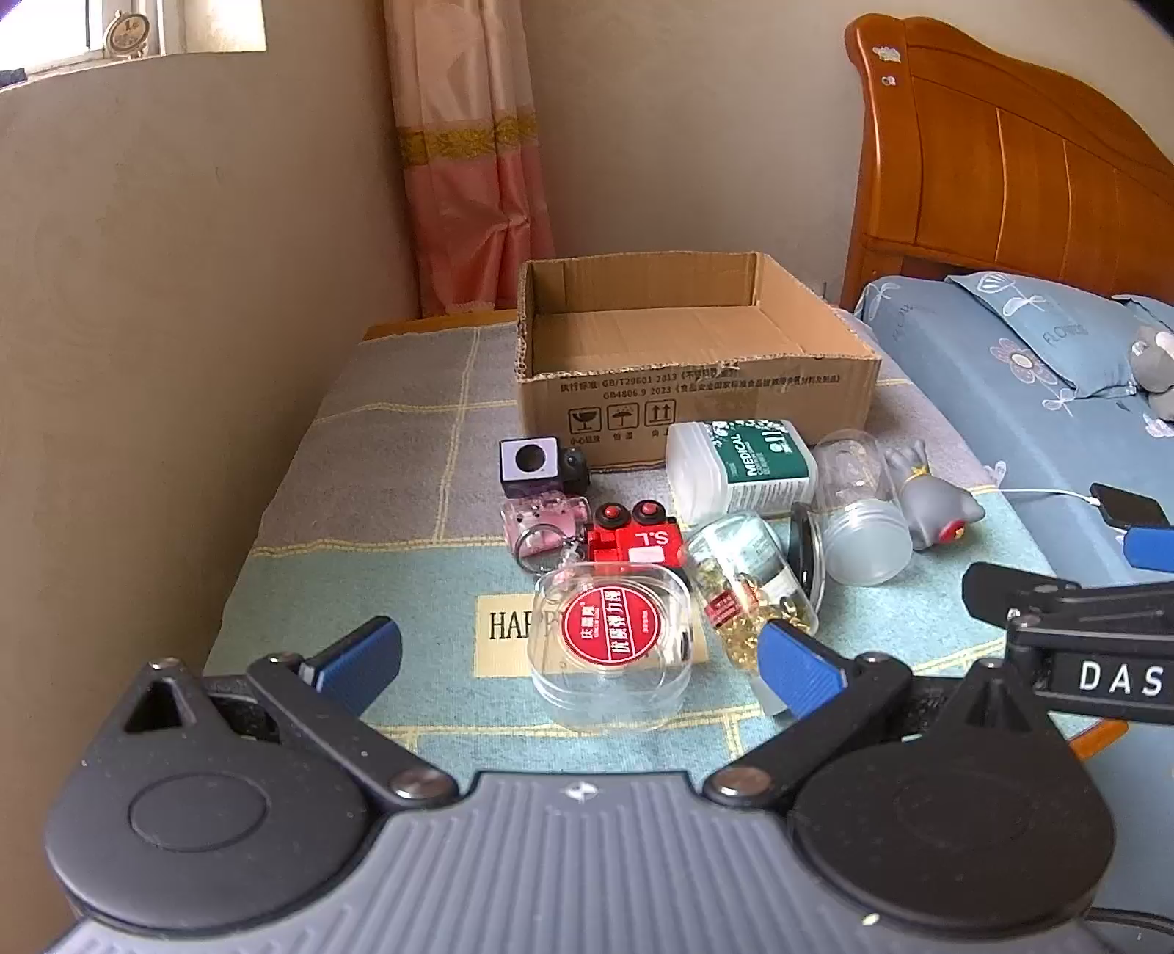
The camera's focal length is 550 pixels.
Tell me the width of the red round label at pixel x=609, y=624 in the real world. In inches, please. Something like 1.7in.
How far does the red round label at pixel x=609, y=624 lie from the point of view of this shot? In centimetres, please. Somewhere near 23.8cm.
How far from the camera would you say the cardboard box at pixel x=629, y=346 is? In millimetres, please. That's 475mm.
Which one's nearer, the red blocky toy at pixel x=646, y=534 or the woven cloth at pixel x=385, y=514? I'd say the red blocky toy.
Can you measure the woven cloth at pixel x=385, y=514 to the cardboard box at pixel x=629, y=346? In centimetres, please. The distance is about 25.9cm.
